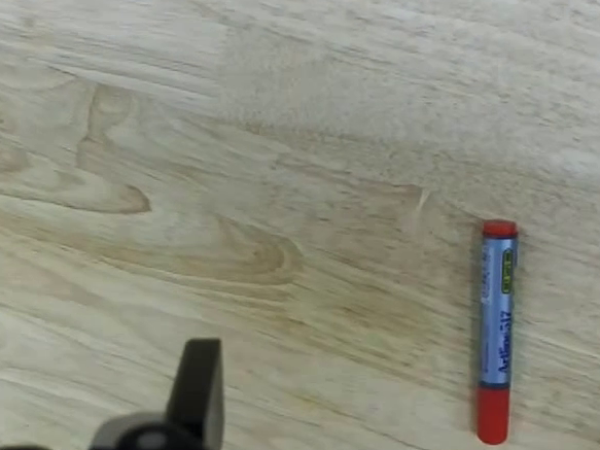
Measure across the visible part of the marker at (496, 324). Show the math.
Physical size ≈ 13.0 cm
Edges: (491, 443), (501, 221)
Apparent size = √((501 - 491)² + (443 - 221)²) = 222 px
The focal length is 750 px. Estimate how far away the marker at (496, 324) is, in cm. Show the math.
Distance from the camera = focal length · physical size / apparent size = 750 · 13.0 / 222 = 43.9 cm
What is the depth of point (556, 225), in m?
0.41
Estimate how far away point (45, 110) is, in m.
0.44
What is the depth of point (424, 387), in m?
0.45
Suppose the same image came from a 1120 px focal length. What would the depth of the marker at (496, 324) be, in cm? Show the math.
Distance from the camera = focal length · physical size / apparent size = 1120 · 13.0 / 222 = 65.6 cm
